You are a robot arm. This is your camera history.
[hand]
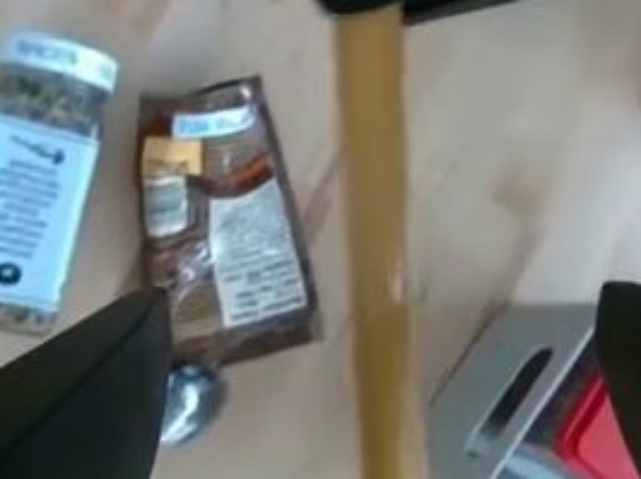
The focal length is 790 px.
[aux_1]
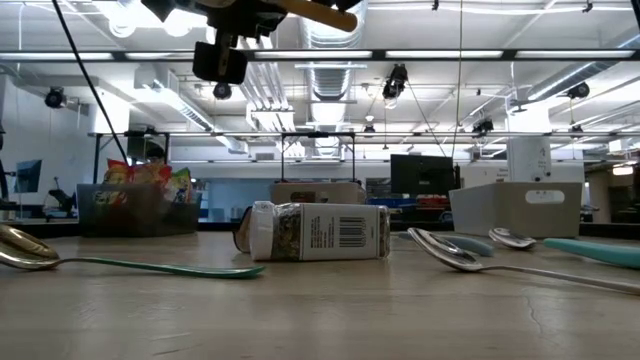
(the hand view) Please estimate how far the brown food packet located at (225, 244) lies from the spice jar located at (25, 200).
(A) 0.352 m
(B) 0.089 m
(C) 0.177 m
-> B
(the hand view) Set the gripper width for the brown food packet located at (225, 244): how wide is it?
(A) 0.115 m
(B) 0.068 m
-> B
